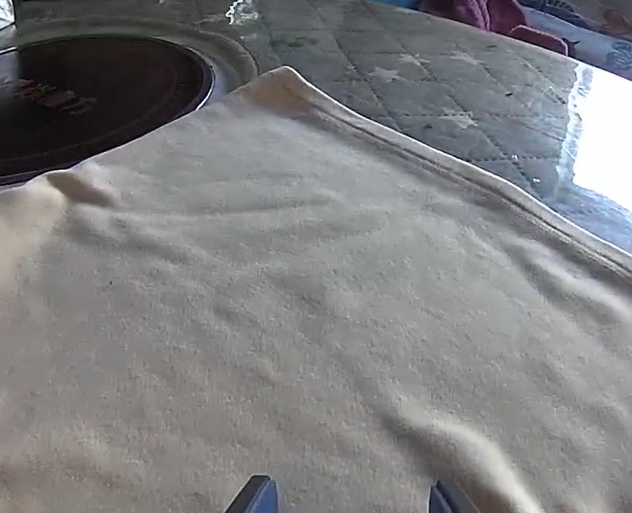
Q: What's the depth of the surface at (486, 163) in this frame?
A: 13.8 in
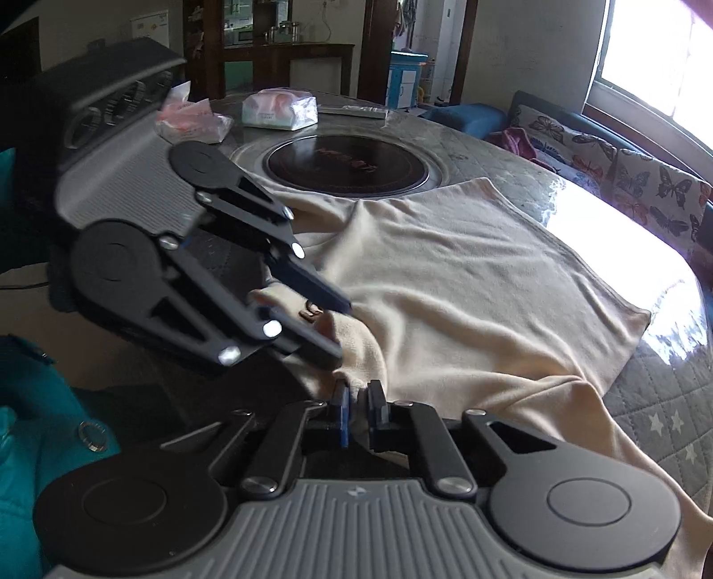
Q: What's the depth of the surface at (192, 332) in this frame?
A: 5.3 in
